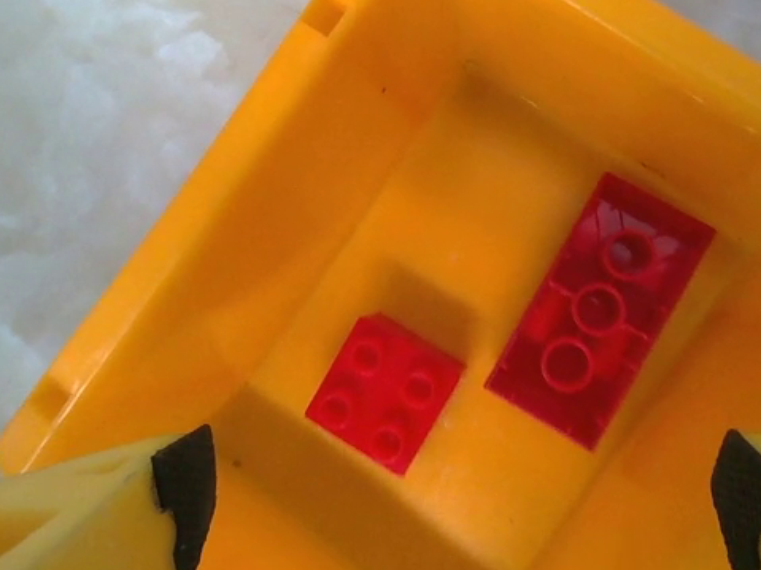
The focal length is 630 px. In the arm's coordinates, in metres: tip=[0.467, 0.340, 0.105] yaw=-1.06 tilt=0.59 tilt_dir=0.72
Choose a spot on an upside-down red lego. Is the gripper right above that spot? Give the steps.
Upside-down red lego: pixel (601, 311)
Where the gripper would land: (494, 398)
Offset right in the image ≈ 0.027 m
Offset up in the image ≈ 0.022 m
Image right, in the arm's axes = (cos(yaw), sin(yaw)) = (cos(-1.06), sin(-1.06)) = (0.489, -0.872)
Image up, in the arm's axes = (-sin(yaw), cos(yaw)) = (0.872, 0.489)
Move = offset right × image right + offset up × image up = 0.027 × (0.489, -0.872) + 0.022 × (0.872, 0.489) = (0.032, -0.013) m
New position = tip + move = (0.467, 0.340) + (0.032, -0.013) = (0.499, 0.327) m
Length of the move = √(0.032² + (-0.013)²) = 0.035 m
Lined up (within 0.02 m)? 0.035 ≥ 0.02, so no
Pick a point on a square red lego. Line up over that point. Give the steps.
Square red lego: pixel (386, 391)
Where the gripper would land: (494, 398)
Offset right in the image ≈ -0.028 m
Offset up in the image ≈ 0.001 m
Image right, in the arm's axes = (cos(yaw), sin(yaw)) = (cos(-1.06), sin(-1.06)) = (0.489, -0.872)
Image up, in the arm's axes = (-sin(yaw), cos(yaw)) = (0.872, 0.489)
Move = offset right × image right + offset up × image up = -0.028 × (0.489, -0.872) + 0.001 × (0.872, 0.489) = (-0.013, 0.025) m
New position = tip + move = (0.467, 0.340) + (-0.013, 0.025) = (0.454, 0.365) m
Length of the move = √((-0.013)² + 0.025²) = 0.028 m
Lined up to begin with (within 0.02 m)? 0.028 ≥ 0.02, so no
